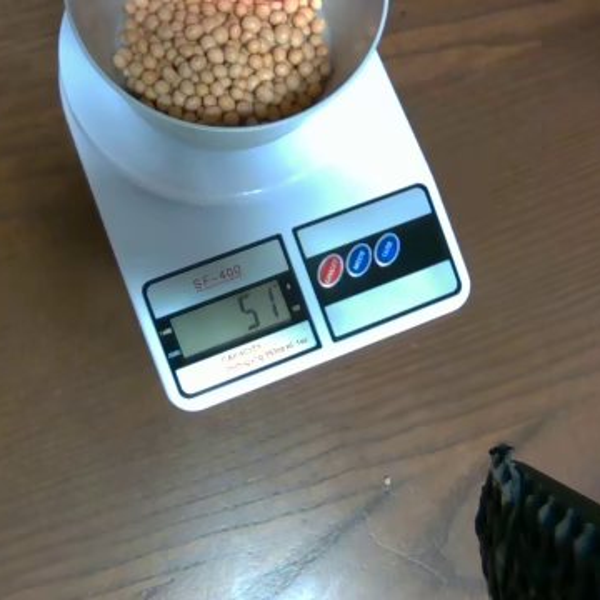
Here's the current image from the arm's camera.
Prompt: How far ahead of your fingertips is the scale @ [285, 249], counting only the way the gripper faces? Measure in millimetres. Roughly is fine.
Response: approximately 167 mm

Prompt: How far is the scale displaced sideways from the gripper fingers? Measure in millimetres. Roughly is fine.
Response: right: 28 mm

